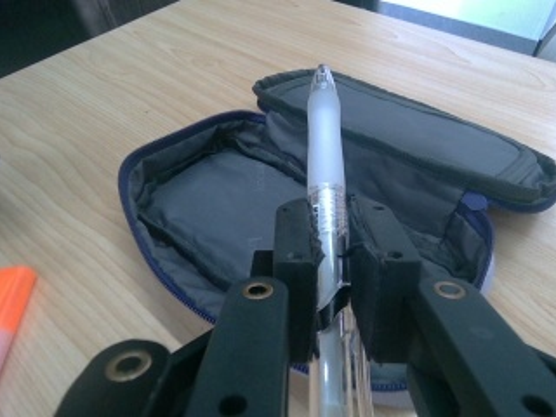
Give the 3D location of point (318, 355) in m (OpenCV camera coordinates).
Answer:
(0.009, 0.032, 0.081)

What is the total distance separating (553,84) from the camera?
331mm

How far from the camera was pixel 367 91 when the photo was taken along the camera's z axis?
0.317m

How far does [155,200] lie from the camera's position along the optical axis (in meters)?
0.253

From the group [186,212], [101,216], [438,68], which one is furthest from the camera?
[438,68]

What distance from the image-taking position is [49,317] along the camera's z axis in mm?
222

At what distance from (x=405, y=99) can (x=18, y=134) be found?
33.6 centimetres

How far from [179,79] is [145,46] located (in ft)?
0.302

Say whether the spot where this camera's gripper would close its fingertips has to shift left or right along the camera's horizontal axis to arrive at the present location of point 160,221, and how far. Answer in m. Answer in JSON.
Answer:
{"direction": "left", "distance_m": 0.088}

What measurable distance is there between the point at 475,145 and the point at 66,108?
0.353 meters

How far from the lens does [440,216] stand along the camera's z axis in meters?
0.216

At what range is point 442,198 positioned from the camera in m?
0.213

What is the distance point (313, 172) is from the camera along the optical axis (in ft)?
0.332

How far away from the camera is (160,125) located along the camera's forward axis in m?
0.333

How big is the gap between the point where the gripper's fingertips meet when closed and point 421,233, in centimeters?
13.7

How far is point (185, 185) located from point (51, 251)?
0.314 ft

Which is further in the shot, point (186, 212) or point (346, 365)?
point (186, 212)

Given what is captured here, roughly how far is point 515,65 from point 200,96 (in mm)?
307

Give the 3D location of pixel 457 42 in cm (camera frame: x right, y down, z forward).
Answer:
(19.2, -17.8, 39.1)

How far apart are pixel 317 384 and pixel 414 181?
17.2cm

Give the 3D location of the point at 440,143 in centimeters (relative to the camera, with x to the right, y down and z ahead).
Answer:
(10.4, -4.2, 23.5)

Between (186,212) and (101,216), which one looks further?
(101,216)

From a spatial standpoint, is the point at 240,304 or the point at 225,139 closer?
the point at 240,304

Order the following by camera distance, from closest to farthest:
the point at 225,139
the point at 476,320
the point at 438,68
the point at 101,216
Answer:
the point at 476,320
the point at 101,216
the point at 225,139
the point at 438,68

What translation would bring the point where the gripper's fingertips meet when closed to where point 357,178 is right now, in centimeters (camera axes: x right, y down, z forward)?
(3.9, -2.9, 14.1)

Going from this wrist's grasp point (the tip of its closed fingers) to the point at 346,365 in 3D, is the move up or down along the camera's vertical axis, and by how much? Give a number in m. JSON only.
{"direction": "down", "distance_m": 0.025}

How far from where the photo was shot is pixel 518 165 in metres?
0.221
